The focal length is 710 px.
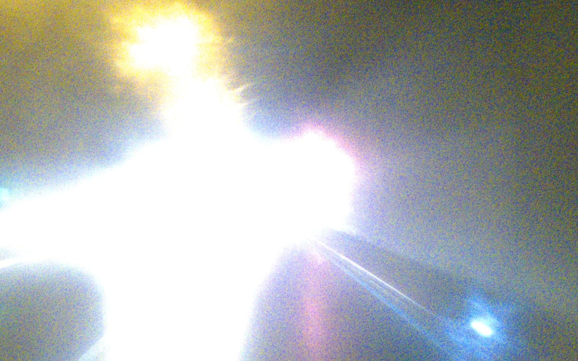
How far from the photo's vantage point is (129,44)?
1847cm

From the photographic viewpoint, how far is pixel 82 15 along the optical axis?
1450cm

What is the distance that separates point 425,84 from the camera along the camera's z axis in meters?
14.7

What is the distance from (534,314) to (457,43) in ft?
17.4

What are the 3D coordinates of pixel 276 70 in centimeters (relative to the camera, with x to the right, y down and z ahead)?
(-37, -312, 2109)

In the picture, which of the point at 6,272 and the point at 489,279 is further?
the point at 6,272

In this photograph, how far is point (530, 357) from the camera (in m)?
6.28

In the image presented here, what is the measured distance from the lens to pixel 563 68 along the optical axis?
8723 millimetres

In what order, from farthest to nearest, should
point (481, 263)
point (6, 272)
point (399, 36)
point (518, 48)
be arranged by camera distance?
point (399, 36)
point (6, 272)
point (481, 263)
point (518, 48)

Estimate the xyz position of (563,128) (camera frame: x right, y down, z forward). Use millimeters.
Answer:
(3354, -603, 8747)

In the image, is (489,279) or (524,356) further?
(489,279)

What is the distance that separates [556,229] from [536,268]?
765 mm

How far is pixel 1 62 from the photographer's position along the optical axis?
17.2 m

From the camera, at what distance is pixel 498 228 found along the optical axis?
10.8 meters

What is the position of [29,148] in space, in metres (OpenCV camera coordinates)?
(-7.64, -0.89, 20.59)

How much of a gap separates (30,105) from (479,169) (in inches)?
527

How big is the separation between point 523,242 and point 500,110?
2.11 m

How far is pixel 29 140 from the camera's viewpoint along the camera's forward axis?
20693mm

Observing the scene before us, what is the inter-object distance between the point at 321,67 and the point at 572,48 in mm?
12492

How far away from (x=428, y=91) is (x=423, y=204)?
259 cm

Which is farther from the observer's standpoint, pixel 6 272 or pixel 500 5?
pixel 6 272

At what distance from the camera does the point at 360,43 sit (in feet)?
56.3

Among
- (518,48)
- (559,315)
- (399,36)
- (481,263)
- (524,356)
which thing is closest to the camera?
(524,356)
